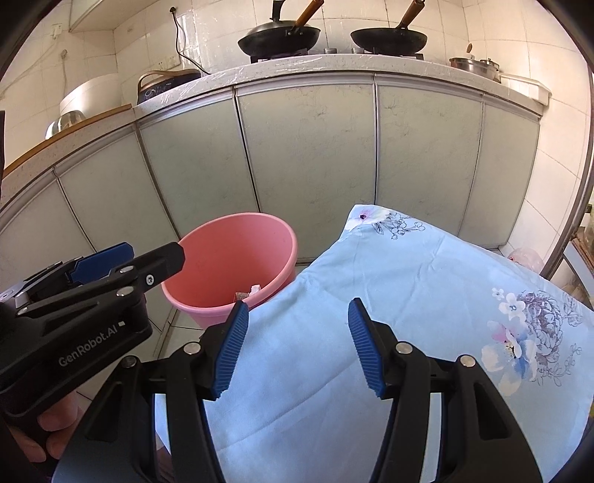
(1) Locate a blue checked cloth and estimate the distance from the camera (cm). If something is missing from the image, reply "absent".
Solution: absent
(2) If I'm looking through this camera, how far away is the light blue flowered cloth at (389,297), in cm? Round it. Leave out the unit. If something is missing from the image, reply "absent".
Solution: 25
